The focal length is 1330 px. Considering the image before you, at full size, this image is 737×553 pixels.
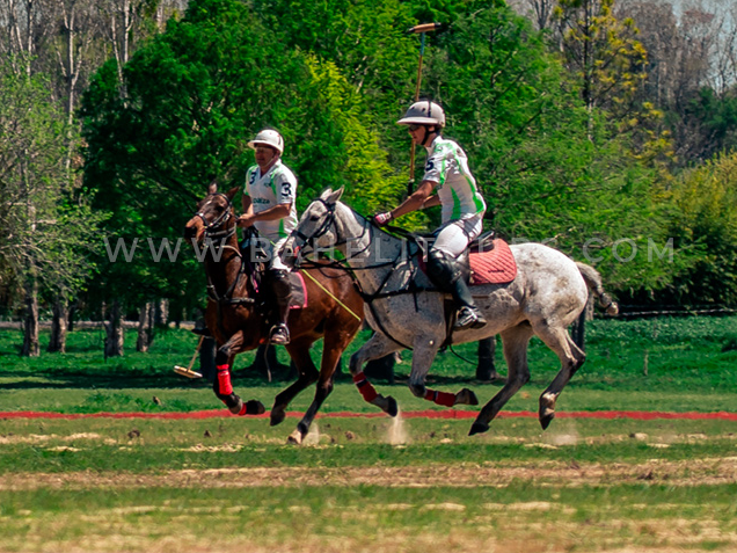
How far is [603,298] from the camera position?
17387mm

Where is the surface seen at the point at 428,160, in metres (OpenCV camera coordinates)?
(0.68, -1.32, 15.09)

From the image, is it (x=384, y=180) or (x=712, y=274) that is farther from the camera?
(x=712, y=274)

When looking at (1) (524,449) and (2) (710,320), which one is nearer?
(1) (524,449)

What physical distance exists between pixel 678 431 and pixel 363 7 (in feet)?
91.1

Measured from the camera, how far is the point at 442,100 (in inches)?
1762

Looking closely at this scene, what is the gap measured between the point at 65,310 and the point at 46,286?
26.0 m

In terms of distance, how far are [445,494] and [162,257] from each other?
30427 millimetres

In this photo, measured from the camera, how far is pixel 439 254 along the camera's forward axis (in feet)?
49.6

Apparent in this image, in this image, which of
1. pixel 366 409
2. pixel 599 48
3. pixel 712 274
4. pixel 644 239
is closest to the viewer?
pixel 366 409

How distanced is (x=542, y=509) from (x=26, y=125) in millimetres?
32459

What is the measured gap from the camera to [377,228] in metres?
15.5

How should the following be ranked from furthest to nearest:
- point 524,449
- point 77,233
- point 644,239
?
point 644,239, point 77,233, point 524,449

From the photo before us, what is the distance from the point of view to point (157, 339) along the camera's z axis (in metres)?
68.1

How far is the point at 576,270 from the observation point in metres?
16.8

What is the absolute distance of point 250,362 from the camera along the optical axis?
56.3 meters

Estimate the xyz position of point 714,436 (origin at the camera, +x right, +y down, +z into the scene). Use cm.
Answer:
(476, 220, 1821)

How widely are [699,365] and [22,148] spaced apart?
1016 inches

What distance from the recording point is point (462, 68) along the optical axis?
1739 inches

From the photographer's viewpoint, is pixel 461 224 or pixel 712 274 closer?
pixel 461 224

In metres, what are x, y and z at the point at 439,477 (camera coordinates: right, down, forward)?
(0.63, 1.76, 11.70)

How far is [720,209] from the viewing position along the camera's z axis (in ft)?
231

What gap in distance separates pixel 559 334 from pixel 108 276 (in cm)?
2790
